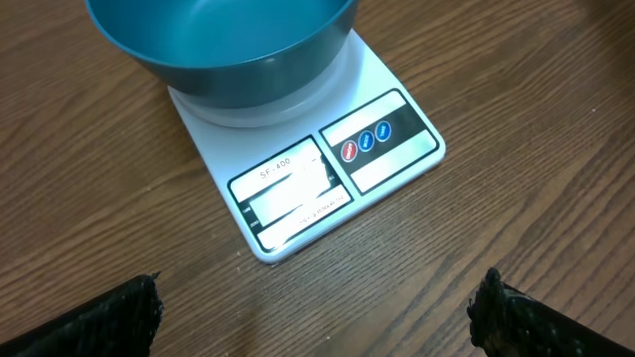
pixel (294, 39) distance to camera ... 24.5cm
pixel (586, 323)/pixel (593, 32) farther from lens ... Pixel (593, 32)
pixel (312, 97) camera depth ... 23.0cm
